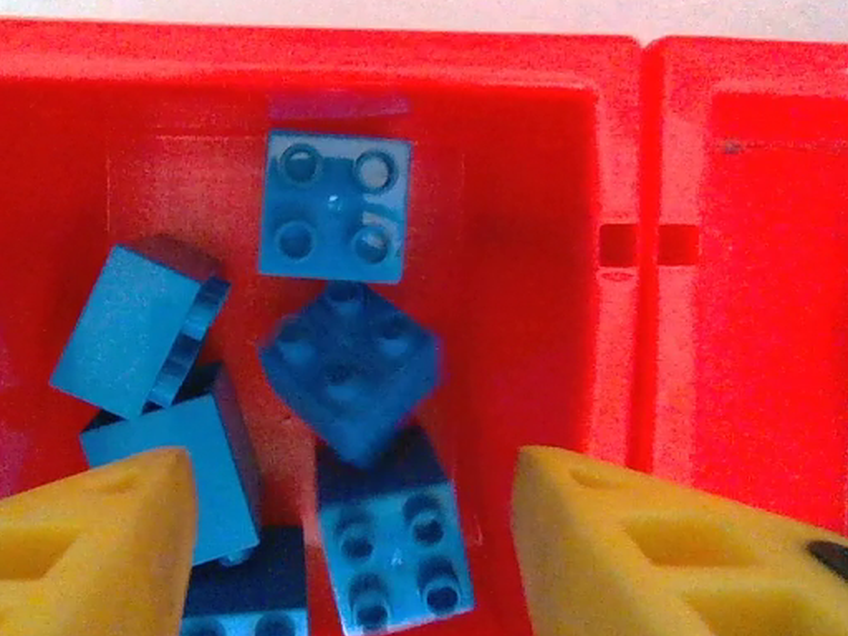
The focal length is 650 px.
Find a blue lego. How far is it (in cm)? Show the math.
Location: (335, 189)
Edge pixels: (264, 202), (407, 212)
Size in pixels = √((407 - 264)² + (212 - 202)²) = 143 px
True size ≈ 3.0 cm
Depth = focal length · true size / size in pixels = 650 · 3.0 / 143 = 13.6 cm
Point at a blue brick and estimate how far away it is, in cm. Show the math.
Location: (395, 550)
Edge pixels: (323, 545), (457, 517)
Size in pixels = √((457 - 323)² + (545 - 517)²) = 137 px
True size ≈ 3.0 cm
Depth = focal length · true size / size in pixels = 650 · 3.0 / 137 = 14.2 cm
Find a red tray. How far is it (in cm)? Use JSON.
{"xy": [600, 332], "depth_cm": 10.9}
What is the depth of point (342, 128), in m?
0.142
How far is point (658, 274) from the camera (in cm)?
10.7
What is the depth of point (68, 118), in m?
0.133
